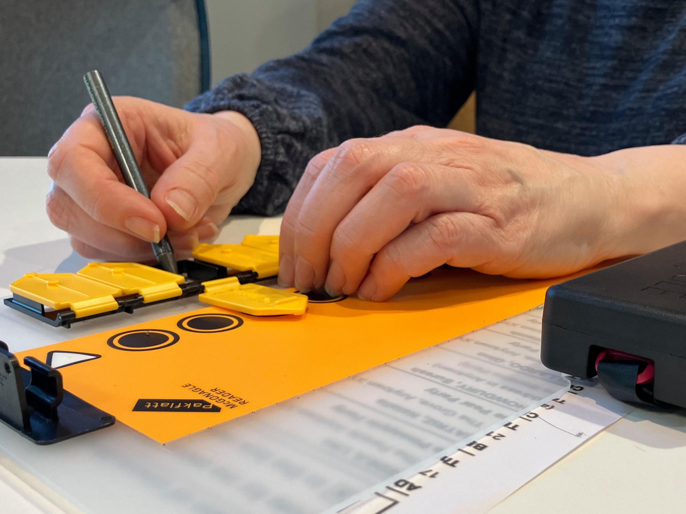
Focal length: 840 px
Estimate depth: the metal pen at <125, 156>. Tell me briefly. Roughly 41.0 centimetres from the viewpoint.
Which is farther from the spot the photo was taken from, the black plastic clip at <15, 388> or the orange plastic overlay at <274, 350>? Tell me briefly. The more distant is the orange plastic overlay.
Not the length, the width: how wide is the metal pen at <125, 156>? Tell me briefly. Maybe 0.9 centimetres.
